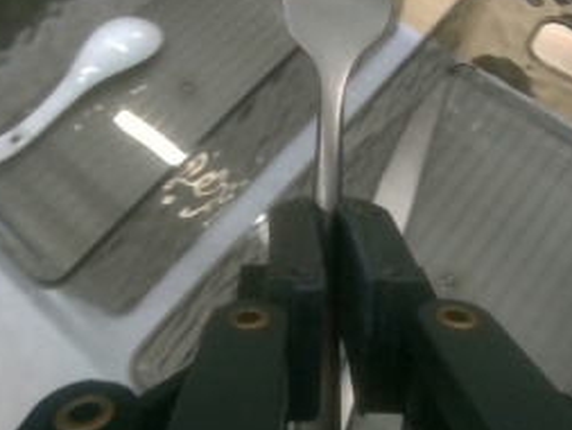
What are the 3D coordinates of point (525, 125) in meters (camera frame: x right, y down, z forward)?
(0.144, -0.054, 0.294)

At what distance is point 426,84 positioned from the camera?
0.276m

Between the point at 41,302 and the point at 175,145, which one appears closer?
the point at 41,302

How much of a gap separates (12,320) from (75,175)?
3.44 inches

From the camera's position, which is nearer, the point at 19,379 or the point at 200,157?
the point at 200,157

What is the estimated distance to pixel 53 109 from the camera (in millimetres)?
300

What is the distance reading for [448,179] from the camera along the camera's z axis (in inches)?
11.15

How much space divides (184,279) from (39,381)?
88 millimetres

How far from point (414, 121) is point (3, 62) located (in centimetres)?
24.3

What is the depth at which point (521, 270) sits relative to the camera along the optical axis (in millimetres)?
263

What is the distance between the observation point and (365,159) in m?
0.273

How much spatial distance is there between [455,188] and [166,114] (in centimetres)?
17.9

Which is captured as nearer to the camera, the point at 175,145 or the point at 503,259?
the point at 503,259

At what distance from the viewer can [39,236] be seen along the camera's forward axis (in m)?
0.278

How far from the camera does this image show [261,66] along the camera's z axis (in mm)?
316

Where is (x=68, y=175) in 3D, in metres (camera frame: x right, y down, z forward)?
(-0.129, -0.024, 0.291)

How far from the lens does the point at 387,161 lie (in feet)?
0.945

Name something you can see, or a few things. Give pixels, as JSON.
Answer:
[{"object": "fork", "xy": [331, 1]}]
